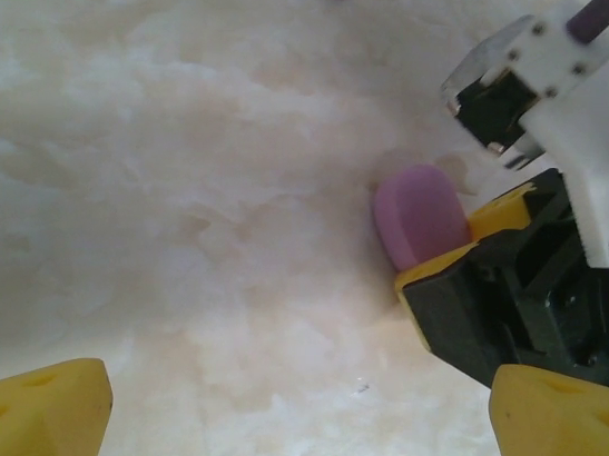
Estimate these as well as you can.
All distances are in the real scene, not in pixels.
Prompt: how far away is the spot at pixel (556,27) from the spot at pixel (524,194)
Response: roughly 7.8 centimetres

Prompt: Estimate depth: the spot at pixel (556,27).
Response: roughly 12.7 centimetres

Prompt: Let me know the depth of the spot at pixel (522,58).
Response: roughly 12.5 centimetres

Prompt: Now find how far the spot at pixel (131,125) is from the spot at pixel (170,438).
Response: roughly 13.1 centimetres

